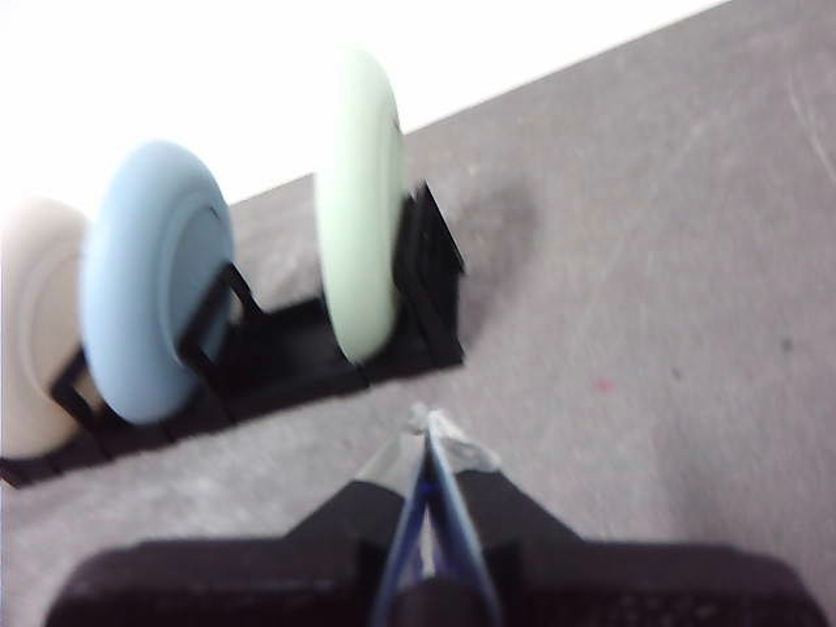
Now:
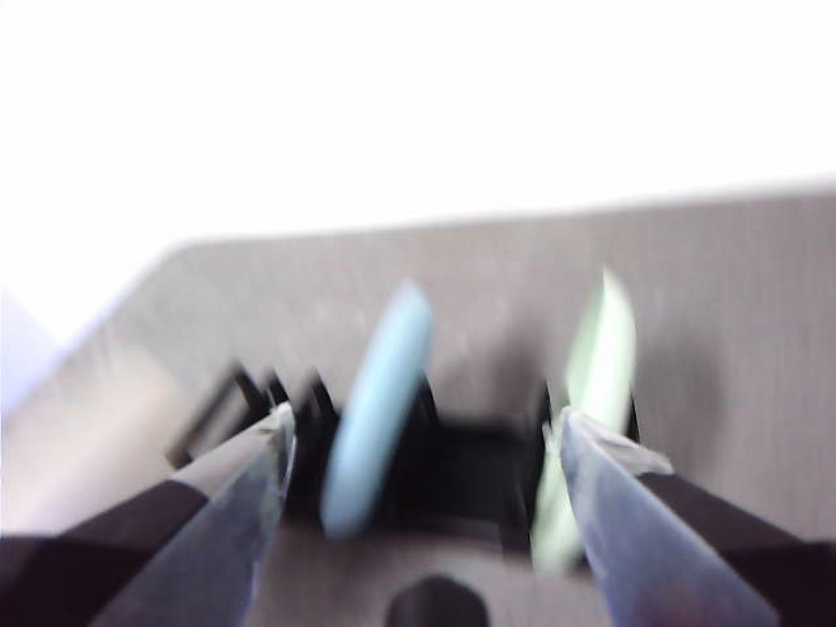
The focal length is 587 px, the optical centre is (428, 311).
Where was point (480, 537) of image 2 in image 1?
[308, 383]
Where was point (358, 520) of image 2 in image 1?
[156, 390]
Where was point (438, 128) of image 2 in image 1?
[235, 85]
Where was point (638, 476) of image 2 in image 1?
on the gripper
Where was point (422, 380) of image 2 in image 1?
[223, 258]
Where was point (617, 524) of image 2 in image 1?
on the gripper
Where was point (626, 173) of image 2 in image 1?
[426, 88]
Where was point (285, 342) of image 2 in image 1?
hidden
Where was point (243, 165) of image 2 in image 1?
[47, 181]
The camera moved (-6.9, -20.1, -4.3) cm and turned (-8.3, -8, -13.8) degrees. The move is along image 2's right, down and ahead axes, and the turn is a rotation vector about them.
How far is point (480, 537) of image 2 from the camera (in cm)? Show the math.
Match in image 1: (308, 383)
Lens distortion: small
Without the rotation = (308, 383) rotated by (8.3, 8, 13.8) degrees = (388, 277)
Shift in y = 277 - 537 = -260 px
Pixels from centre = 277 - 311 = -34 px
Depth = (focal length * move down - pixels from centre * move ahead) / shift = (587 * (-20.1) - (-34) * (-4.3)) / (-260) = (-11798.7 - 146.2) / (-260) = -11944.9 / (-260) = 45.9 cm
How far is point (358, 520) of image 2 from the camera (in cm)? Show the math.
Match in image 1: (156, 390)
Lens distortion: small
Without the rotation = (156, 390) rotated by (8.3, 8, 13.8) degrees = (249, 249)
Shift in y = 249 - 520 = -271 px
Pixels from centre = 249 - 311 = -62 px
Depth = (focal length * move down - pixels from centre * move ahead) / shift = (587 * (-20.1) - (-62) * (-4.3)) / (-271) = (-11798.7 - 266.6) / (-271) = -12065.3 / (-271) = 44.5 cm
